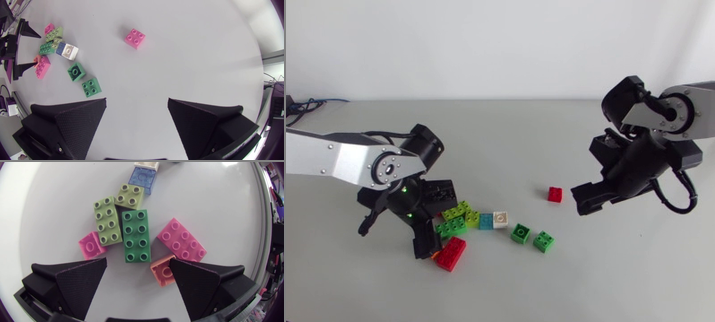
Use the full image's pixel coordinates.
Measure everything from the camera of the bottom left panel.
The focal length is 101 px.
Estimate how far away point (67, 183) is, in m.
0.165
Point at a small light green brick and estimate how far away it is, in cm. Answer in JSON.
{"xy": [130, 196], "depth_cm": 11.9}
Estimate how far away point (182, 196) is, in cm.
12.6
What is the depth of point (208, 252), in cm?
11.9
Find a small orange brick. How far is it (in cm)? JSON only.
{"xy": [162, 269], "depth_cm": 11.4}
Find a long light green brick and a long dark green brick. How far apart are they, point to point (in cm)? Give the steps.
Long light green brick: at (107, 220), depth ≈ 12.3 cm
Long dark green brick: at (135, 234), depth ≈ 11.6 cm
Gap across the image ≈ 4.0 cm
Depth gap = 12.3 - 11.6 = 0.7 cm
Distance = √(gap across the image² + depth gap²) = √(4.0² + 0.7²) = 4.1 cm
